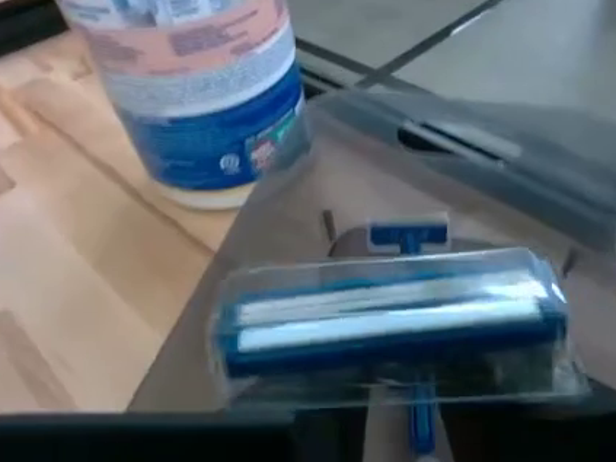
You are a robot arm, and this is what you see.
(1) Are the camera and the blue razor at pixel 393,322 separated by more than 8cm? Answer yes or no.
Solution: no
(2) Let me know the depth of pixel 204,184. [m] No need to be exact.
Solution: 0.28m
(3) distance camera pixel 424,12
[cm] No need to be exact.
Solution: 226cm
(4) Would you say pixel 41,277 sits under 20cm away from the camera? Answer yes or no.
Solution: no
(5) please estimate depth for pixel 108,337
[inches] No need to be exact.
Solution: 10in
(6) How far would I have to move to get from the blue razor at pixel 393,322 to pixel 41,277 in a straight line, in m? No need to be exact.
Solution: 0.28m
